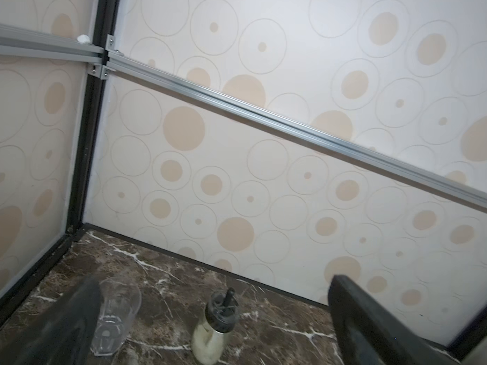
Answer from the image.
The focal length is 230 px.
**Question:** Is the shaker positioned less than 20 centimetres from the arm's fingertips?
**Answer:** no

